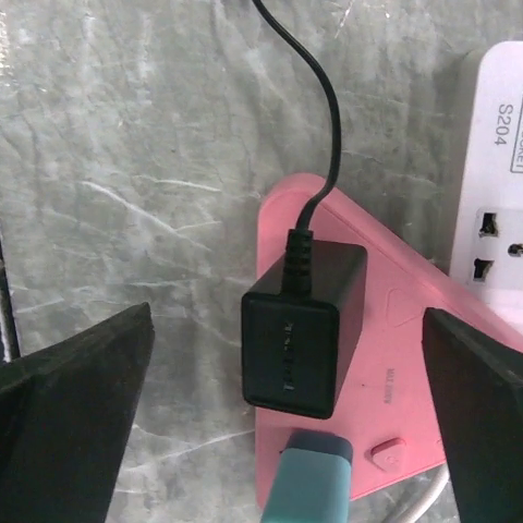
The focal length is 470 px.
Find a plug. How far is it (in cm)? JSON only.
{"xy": [303, 302], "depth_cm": 11.5}
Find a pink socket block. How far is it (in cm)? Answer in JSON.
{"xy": [384, 418], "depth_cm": 18.6}
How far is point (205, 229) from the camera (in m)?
0.191
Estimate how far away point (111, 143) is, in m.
0.171
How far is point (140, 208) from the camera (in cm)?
18.1
